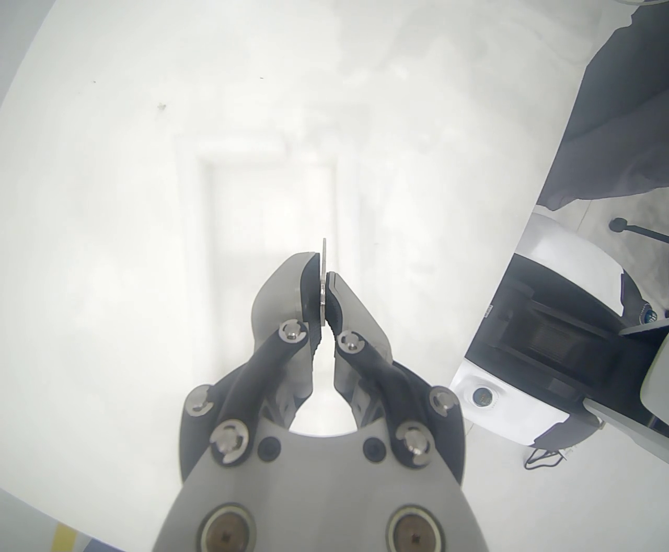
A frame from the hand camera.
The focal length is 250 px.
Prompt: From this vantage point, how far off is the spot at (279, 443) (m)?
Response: 0.060 meters.

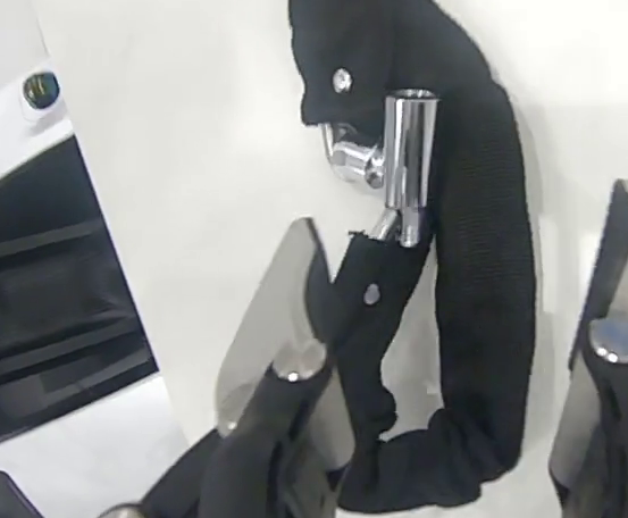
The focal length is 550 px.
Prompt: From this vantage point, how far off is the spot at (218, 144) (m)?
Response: 0.227 meters.

